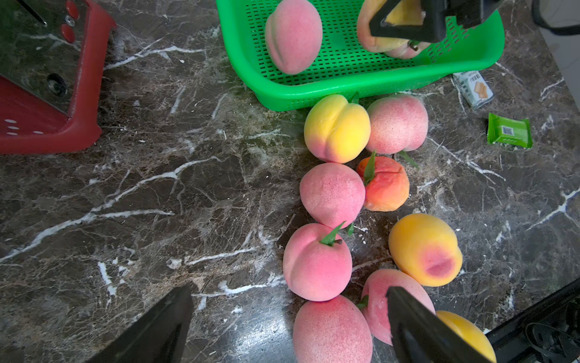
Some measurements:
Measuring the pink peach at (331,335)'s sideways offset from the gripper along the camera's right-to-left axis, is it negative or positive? Negative.
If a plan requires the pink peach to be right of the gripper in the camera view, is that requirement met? Yes.
